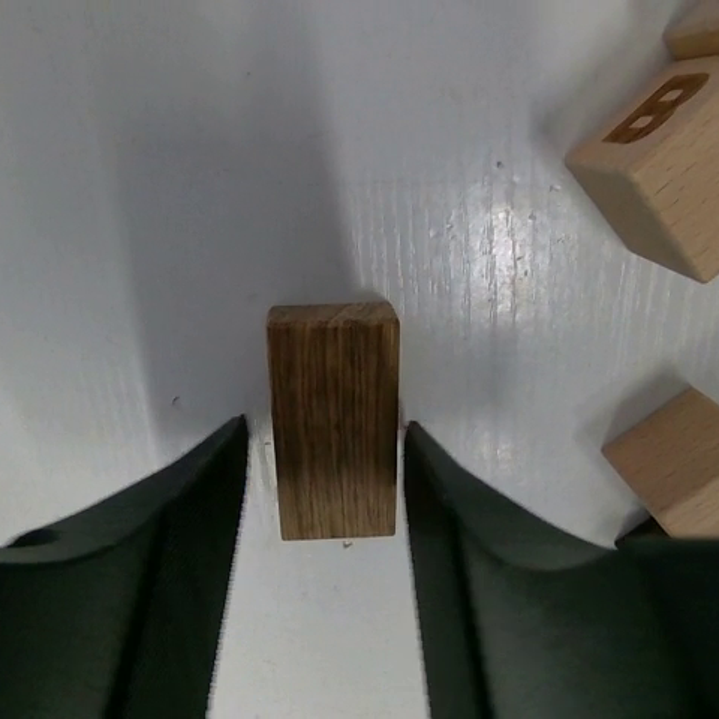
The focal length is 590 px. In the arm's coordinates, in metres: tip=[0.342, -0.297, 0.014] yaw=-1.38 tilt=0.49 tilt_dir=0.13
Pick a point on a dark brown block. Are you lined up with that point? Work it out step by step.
Dark brown block: at (334, 405)
Going straight down, the gripper lands at: (323, 432)
Error right in the image ~ 0.003 m
Error up in the image ~ 0.012 m
Image right, in the arm's axes = (cos(yaw), sin(yaw)) = (cos(-1.38), sin(-1.38)) = (0.190, -0.982)
Image up, in the arm's axes = (-sin(yaw), cos(yaw)) = (0.982, 0.190)
Move = error right * image right + error up * image up = 0.003 * (0.190, -0.982) + 0.012 * (0.982, 0.190) = (0.012, -0.001) m
Goal = tip + move = (0.342, -0.297) + (0.012, -0.001) = (0.354, -0.298) m
Distance to move = sqrt(0.012**2 + (-0.001)**2) = 0.012 m
Lined up (within 0.02 m)? 0.012 < 0.02, so yes
